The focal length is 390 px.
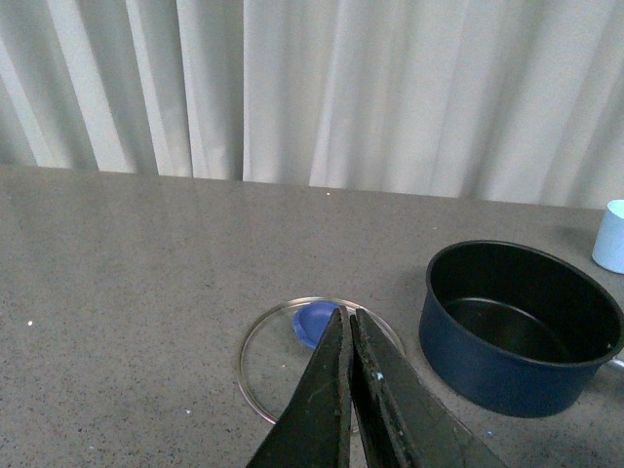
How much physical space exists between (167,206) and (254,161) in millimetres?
175

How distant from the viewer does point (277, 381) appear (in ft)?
1.205

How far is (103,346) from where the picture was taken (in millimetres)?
402

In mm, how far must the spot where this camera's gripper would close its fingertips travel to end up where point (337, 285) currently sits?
393

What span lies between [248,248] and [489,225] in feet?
1.269

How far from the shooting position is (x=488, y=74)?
1.950 feet

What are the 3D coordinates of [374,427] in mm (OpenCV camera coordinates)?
(12, 36, 74)

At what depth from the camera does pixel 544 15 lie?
54.4 cm

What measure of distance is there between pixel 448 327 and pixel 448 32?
44.6 cm

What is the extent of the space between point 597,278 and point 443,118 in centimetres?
32.3

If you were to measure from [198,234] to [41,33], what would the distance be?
460 millimetres

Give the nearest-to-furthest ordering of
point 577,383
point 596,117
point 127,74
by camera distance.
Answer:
point 577,383 < point 596,117 < point 127,74

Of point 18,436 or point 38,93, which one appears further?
point 38,93

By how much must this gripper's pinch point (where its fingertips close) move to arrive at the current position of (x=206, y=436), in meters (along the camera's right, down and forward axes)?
(-0.096, 0.141, 0.219)

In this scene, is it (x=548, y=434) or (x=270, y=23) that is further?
(x=270, y=23)

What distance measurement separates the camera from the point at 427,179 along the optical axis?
2.294ft

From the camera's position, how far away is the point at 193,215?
0.644m

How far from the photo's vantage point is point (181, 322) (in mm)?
433

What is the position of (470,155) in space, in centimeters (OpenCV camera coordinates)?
(27.6, -14.6, 67.1)

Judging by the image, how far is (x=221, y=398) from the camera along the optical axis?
35.1 cm

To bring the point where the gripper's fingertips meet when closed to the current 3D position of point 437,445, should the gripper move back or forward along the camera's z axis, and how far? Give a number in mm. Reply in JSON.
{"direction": "back", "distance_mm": 43}

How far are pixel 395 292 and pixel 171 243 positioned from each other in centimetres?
32.9

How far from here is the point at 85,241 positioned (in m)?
0.574

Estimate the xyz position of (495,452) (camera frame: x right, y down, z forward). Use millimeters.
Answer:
(151, 174, 315)

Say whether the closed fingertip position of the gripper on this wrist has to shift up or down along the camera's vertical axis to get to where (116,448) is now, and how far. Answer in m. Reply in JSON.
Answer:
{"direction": "down", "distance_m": 0.147}

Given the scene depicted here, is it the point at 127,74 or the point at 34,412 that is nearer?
the point at 34,412

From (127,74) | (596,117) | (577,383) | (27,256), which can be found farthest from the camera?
(127,74)
